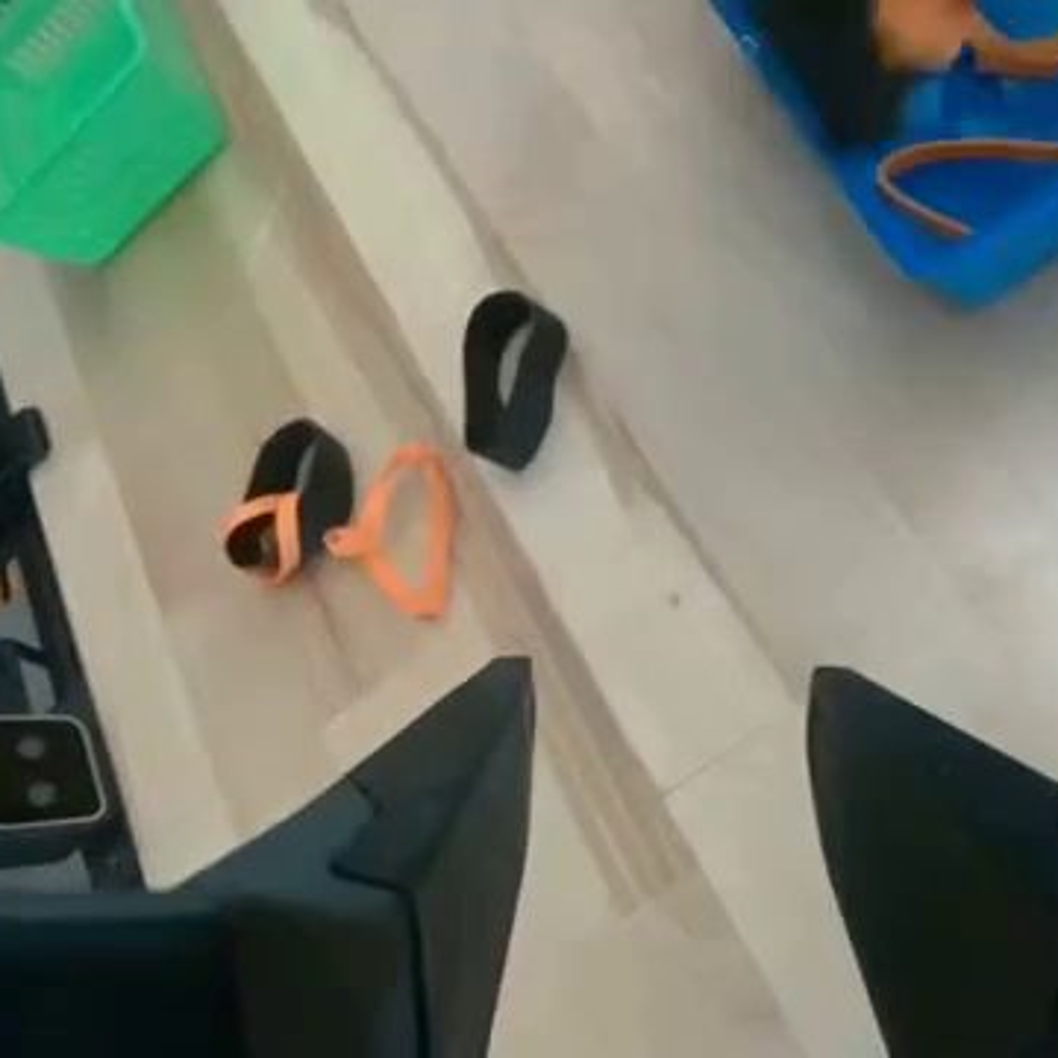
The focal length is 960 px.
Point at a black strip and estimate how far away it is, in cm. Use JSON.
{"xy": [509, 421], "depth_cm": 28.8}
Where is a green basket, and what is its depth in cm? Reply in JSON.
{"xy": [60, 83], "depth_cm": 45.9}
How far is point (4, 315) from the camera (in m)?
0.45
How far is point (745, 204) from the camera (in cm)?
28.4
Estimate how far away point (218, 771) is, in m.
0.33
